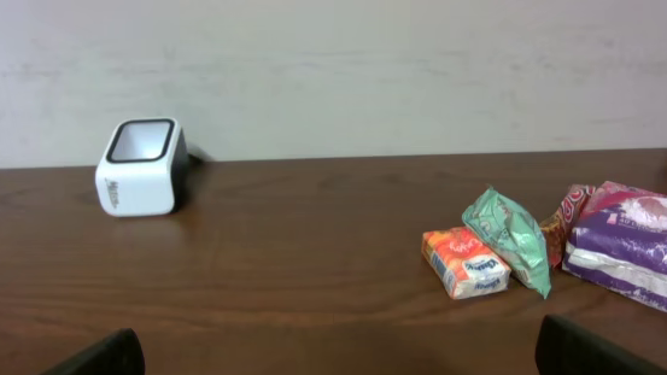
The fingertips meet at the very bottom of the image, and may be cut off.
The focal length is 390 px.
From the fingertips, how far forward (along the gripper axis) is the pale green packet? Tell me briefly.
Something like 27.0 cm.
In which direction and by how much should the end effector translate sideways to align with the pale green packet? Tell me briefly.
Best guess: 15.8 cm right.
